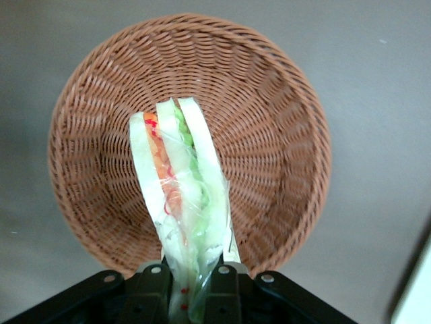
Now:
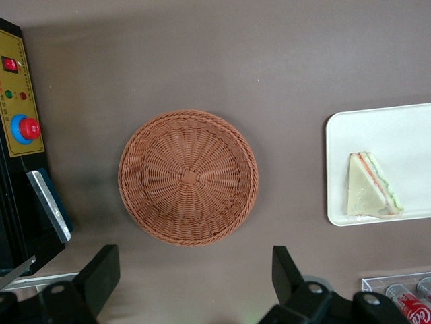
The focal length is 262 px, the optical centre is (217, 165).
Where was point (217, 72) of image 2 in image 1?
out of view
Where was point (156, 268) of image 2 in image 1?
hidden
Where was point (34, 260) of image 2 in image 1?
out of view
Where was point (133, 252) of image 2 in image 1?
[39, 251]
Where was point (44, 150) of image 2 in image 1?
out of view
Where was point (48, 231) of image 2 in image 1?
out of view
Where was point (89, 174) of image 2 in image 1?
[15, 85]
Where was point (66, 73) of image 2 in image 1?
out of view
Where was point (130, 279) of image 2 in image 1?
[17, 294]
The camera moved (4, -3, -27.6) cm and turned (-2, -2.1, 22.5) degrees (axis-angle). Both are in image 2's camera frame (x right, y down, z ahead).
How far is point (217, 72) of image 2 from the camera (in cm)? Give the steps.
Same point in image 1: out of view, so can't triangulate
Estimated depth ~ 55.2 cm
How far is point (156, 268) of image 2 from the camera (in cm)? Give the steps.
Same point in image 1: hidden, so can't triangulate
Estimated depth ~ 64.9 cm
